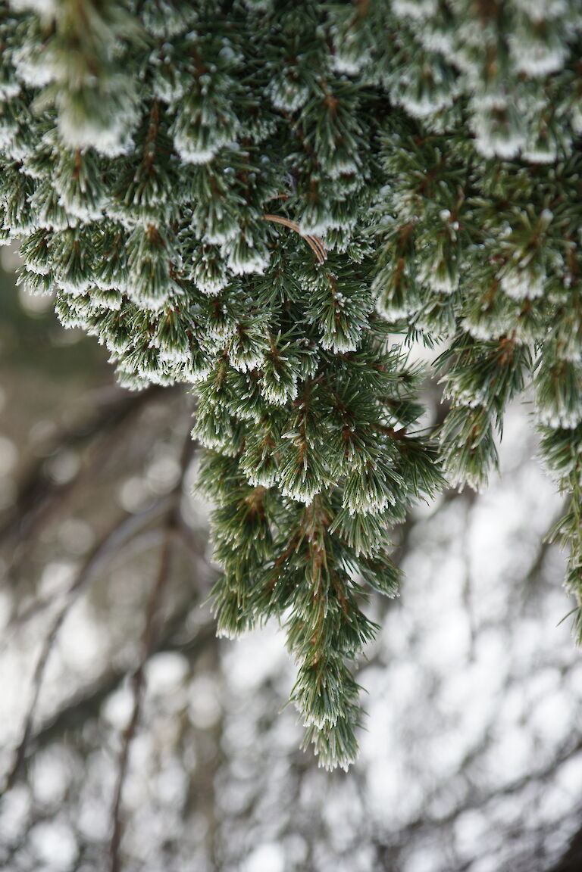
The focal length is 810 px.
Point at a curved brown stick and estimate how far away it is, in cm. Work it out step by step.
Pixel: (306, 236)
Edge pixels: (264, 214), (326, 254)
Size in the image = sqrt((326 - 264)^2 + (254 - 214)^2) = 74 px
True size: about 4.3 cm
Depth = focal length * true size / size in the image = 810 * 4.3 / 74 = 47.1 cm
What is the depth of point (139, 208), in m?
0.423
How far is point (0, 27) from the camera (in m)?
0.403
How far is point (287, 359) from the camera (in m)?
0.481
